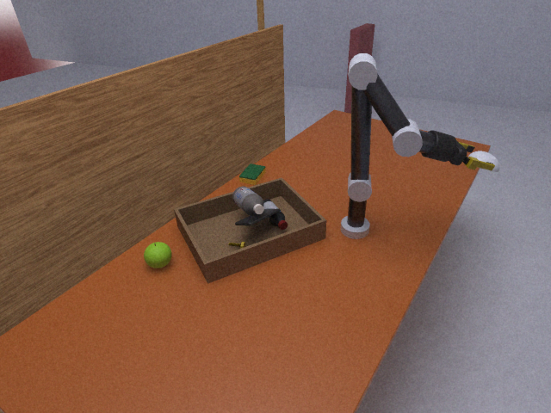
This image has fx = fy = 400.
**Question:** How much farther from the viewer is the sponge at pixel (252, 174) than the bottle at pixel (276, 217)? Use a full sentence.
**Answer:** The difference in camera distance, the sponge at pixel (252, 174) minus the bottle at pixel (276, 217), is 0.27 m.

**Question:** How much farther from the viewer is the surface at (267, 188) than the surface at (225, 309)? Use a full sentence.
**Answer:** The difference in camera distance, the surface at (267, 188) minus the surface at (225, 309), is 0.38 m.

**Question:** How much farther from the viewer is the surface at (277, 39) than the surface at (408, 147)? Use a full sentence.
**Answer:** The difference in camera distance, the surface at (277, 39) minus the surface at (408, 147), is 1.14 m.

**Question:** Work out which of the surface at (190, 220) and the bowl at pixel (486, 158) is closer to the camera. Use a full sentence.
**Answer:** When the surface at (190, 220) and the bowl at pixel (486, 158) are compared by distance to the camera, the closer is the bowl at pixel (486, 158).

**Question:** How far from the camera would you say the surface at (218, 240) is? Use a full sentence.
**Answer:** In camera coordinates, the surface at (218, 240) has a depth of 1.29 m.

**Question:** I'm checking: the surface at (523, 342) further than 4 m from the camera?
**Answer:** No.

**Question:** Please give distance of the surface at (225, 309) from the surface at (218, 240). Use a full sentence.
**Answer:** The distance separating the surface at (225, 309) and the surface at (218, 240) is roughly 0.29 m.

